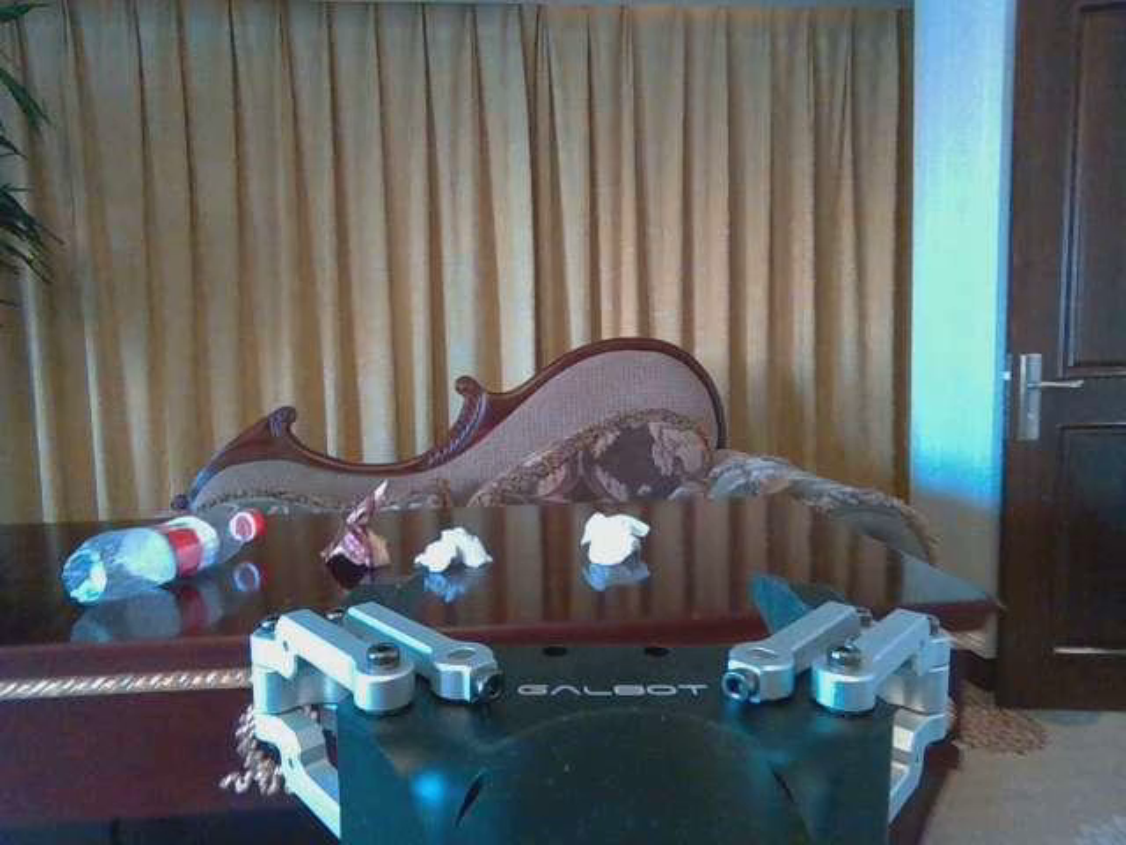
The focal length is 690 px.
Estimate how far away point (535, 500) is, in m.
1.891
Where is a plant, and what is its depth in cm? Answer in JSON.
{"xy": [29, 236], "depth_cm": 211.3}
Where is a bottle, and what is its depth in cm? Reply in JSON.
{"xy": [118, 564], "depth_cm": 59.9}
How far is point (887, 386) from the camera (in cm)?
278.8
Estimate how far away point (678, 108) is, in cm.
266.6
